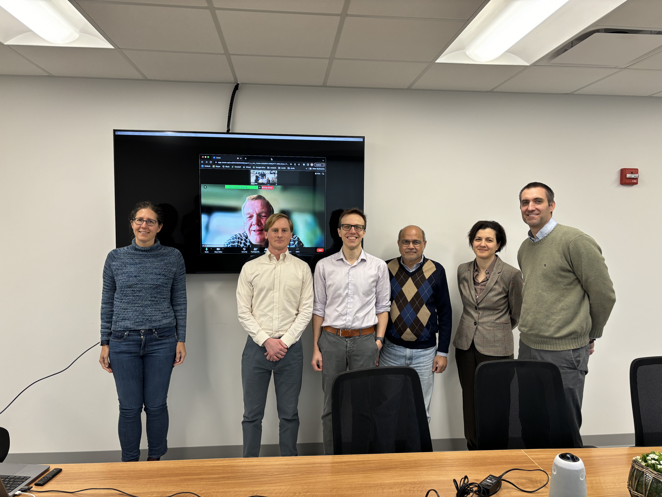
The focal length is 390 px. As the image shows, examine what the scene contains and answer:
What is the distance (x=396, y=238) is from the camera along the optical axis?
10.5 ft

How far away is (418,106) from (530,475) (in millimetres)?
2693

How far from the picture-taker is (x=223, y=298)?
309 cm

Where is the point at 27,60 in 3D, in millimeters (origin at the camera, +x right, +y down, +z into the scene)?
(-2030, -1260, 2619)

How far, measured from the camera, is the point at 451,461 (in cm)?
141

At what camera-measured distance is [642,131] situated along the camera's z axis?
3369mm

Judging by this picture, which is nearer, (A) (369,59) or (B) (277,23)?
(B) (277,23)

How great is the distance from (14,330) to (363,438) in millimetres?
2867

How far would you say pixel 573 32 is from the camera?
229cm

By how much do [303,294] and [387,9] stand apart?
1.76 m

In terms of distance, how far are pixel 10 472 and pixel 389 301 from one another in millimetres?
2141

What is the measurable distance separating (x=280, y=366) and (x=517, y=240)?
86.7 inches

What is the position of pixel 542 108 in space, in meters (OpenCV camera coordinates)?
(1.78, -1.18, 3.29)

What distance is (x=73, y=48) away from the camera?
2.46 m

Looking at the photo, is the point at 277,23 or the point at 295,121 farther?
the point at 295,121

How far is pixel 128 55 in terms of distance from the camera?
255 cm

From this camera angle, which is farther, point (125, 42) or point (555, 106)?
point (555, 106)

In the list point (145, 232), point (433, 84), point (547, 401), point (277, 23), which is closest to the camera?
point (547, 401)

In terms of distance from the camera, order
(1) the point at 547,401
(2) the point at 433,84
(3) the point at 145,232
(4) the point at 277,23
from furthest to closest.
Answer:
(2) the point at 433,84
(3) the point at 145,232
(4) the point at 277,23
(1) the point at 547,401

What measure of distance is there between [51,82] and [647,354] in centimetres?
530

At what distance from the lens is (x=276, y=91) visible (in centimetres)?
308

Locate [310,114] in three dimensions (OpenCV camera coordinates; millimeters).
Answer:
(-165, -1062, 3109)

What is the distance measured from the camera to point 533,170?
130 inches
